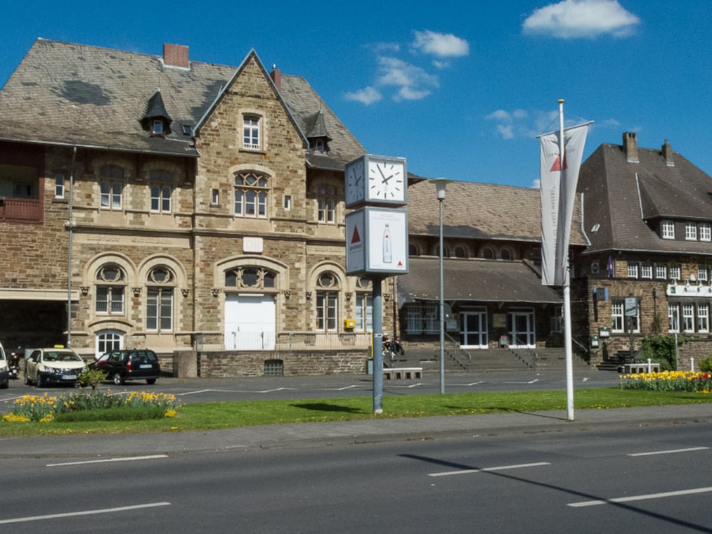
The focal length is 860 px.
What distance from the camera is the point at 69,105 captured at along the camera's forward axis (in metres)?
40.6

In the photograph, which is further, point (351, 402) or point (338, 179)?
point (338, 179)

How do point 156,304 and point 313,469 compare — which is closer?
point 313,469

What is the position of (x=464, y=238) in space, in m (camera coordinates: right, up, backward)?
(6.44, 1.69, -50.99)

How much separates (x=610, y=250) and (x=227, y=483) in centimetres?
4668

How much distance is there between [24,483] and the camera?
10.8 meters

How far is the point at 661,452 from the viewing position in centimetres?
1284

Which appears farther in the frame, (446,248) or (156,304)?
(446,248)

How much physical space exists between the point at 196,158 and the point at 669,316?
104 ft

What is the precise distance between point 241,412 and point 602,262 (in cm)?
4028

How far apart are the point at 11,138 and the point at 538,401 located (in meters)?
26.1

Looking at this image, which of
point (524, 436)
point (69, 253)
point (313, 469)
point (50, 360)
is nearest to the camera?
point (313, 469)

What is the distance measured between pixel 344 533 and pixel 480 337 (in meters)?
42.9

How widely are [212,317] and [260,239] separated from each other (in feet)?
14.7

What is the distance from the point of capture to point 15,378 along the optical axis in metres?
36.4

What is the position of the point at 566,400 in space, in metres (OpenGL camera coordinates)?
(5.23, -3.33, -21.28)

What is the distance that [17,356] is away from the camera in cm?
3731

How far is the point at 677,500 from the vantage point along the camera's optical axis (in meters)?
8.96

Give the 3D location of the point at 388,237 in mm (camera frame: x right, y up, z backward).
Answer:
(694, 625, -18411)

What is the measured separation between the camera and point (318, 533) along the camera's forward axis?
7.60m

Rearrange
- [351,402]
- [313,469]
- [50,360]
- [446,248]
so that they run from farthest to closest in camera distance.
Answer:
[446,248], [50,360], [351,402], [313,469]

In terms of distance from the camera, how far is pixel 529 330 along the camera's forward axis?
169 feet

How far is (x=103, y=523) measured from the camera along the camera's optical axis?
819 cm
